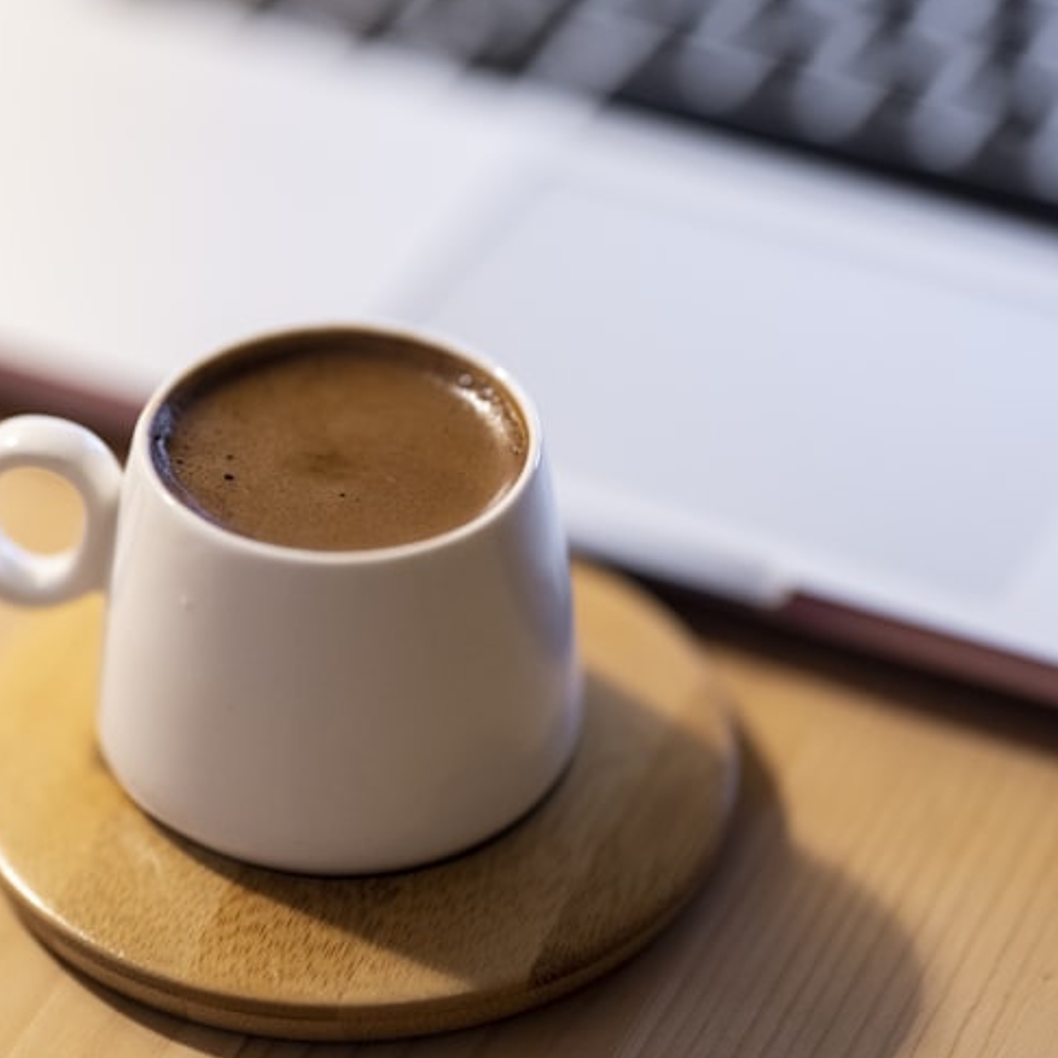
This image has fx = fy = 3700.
Q1. Set the gripper width for the espresso cup at (314, 597): how wide is it?
1. 2.3 inches 2. 4.9 inches 3. 1.6 inches 4. 3.4 inches
A1. 4.

